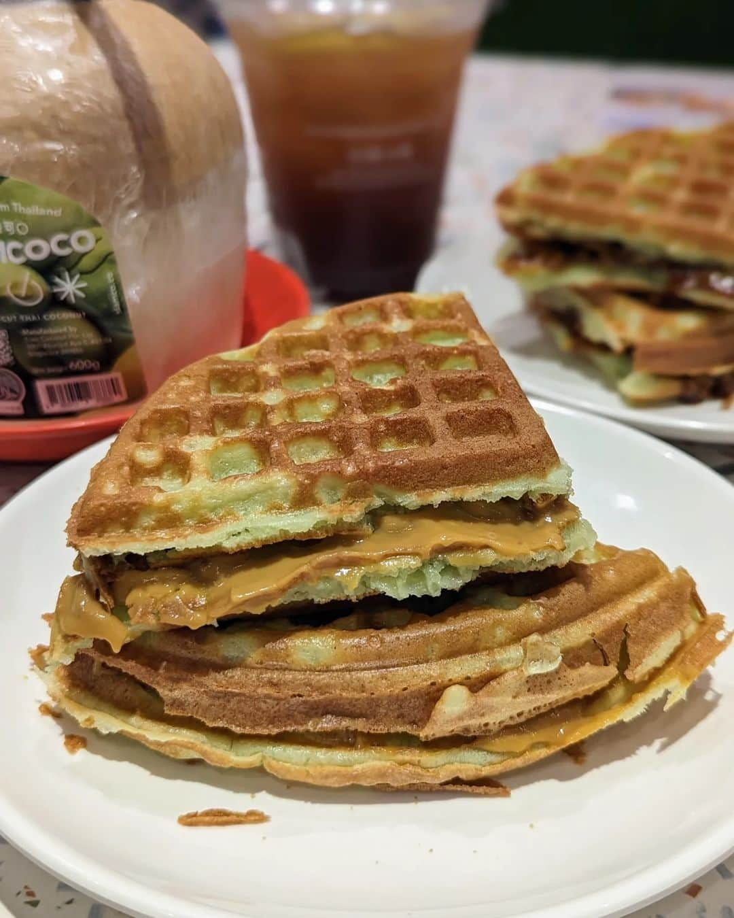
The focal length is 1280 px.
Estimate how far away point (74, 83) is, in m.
0.33
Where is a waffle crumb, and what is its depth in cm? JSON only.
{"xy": [223, 817], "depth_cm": 26.6}
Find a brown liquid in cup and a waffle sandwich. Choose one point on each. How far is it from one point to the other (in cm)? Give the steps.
Brown liquid in cup: pixel (356, 145), depth ≈ 47.2 cm
Waffle sandwich: pixel (359, 569), depth ≈ 27.7 cm
Gap across the image ≈ 13.9 cm
Depth gap = 47.2 - 27.7 = 19.5 cm
Distance = √(gap across the image² + depth gap²) = √(13.9² + 19.5²) = 23.9 cm
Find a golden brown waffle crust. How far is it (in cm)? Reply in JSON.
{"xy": [410, 758], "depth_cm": 27.5}
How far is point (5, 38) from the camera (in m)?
0.33
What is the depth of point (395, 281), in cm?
51.8
